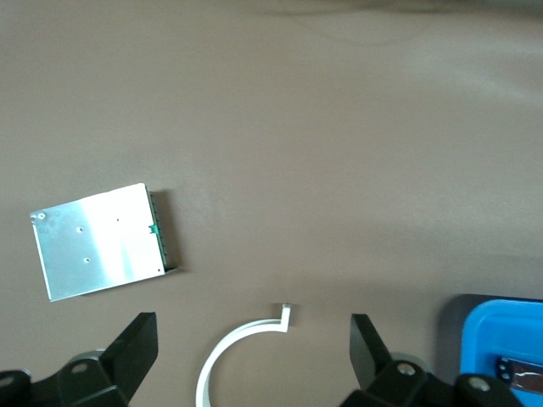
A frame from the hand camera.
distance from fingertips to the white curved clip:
19.2 centimeters
